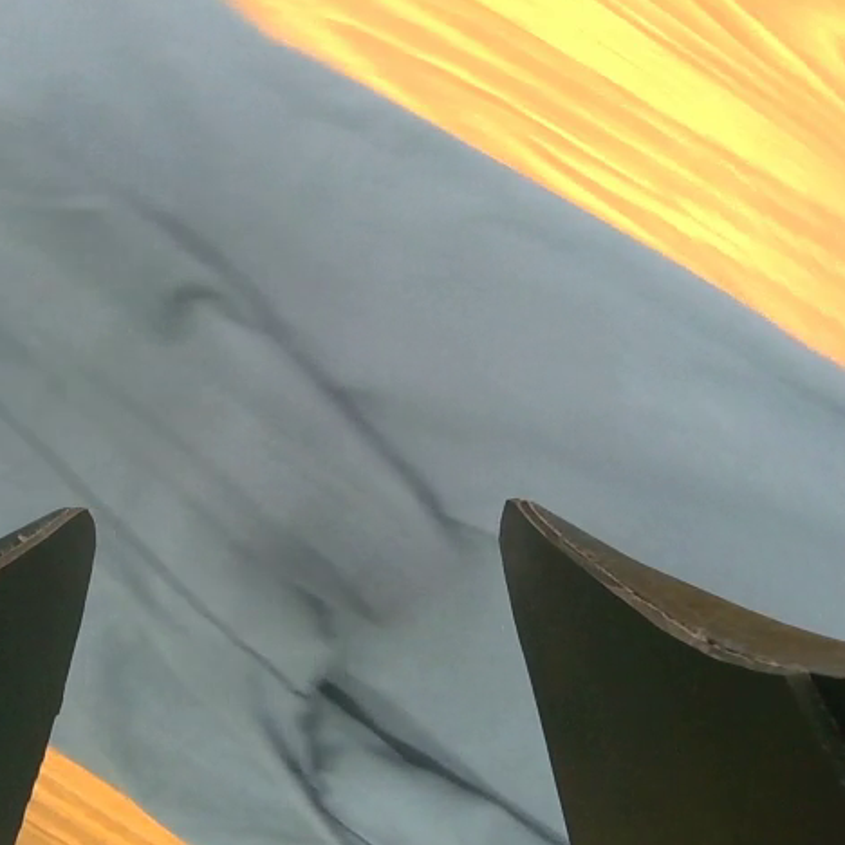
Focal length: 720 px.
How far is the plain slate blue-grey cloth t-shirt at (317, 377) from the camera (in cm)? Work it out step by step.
Actual size ≈ 24.8 cm
Endpoints: (90, 766), (456, 141)
Size in the image = √((456 − 90)² + (766 − 141)²) = 724 px
Depth = focal length × actual size ÷ size in the image = 720 × 24.8 ÷ 724 = 24.7 cm
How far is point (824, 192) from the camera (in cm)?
21.7
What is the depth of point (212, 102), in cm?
23.9
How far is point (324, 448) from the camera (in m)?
0.233
